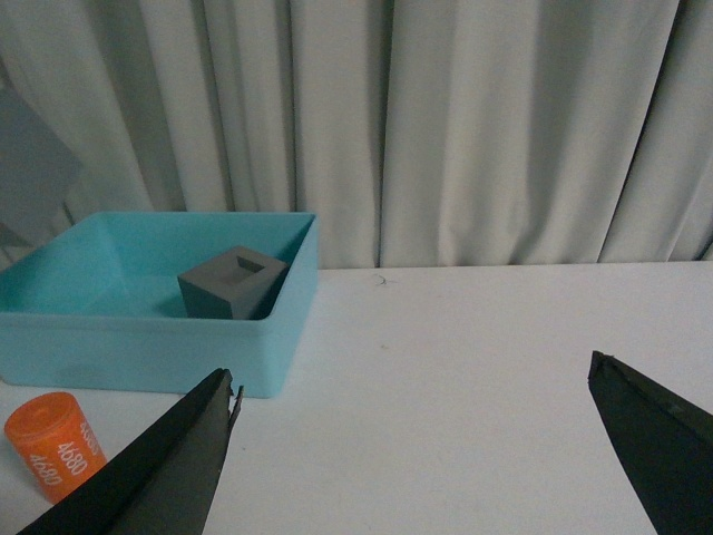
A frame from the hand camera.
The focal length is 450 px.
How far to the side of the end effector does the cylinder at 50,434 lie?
0.231 metres to the left, more or less.
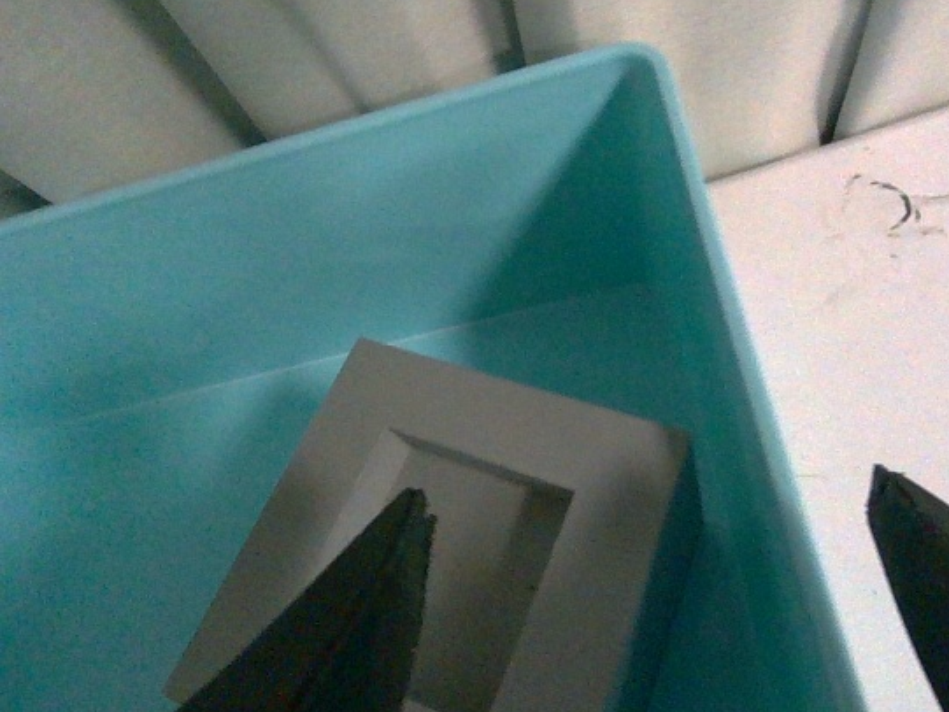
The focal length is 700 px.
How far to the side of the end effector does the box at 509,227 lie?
0.026 metres to the left, more or less.
